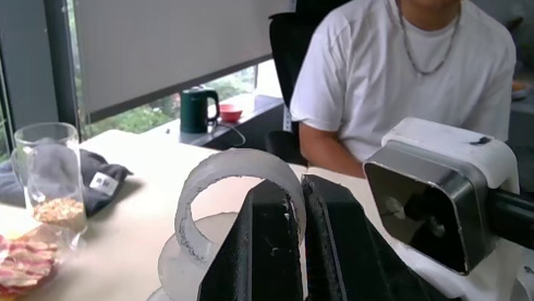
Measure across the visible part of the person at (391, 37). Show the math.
Actual span: about 43.2 cm
Opposite edges: (312, 37), (510, 37)
Span in the image = 510 - 312 = 198 px
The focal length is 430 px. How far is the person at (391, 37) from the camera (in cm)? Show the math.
Depth = focal length * actual span / span in the image = 430 * 43.2 / 198 = 93.8 cm
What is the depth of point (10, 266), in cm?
38.4
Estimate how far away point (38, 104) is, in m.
0.76
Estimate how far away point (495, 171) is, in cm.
12.5
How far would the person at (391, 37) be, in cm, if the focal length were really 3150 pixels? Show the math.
Depth = focal length * actual span / span in the image = 3150 * 43.2 / 198 = 687.3 cm
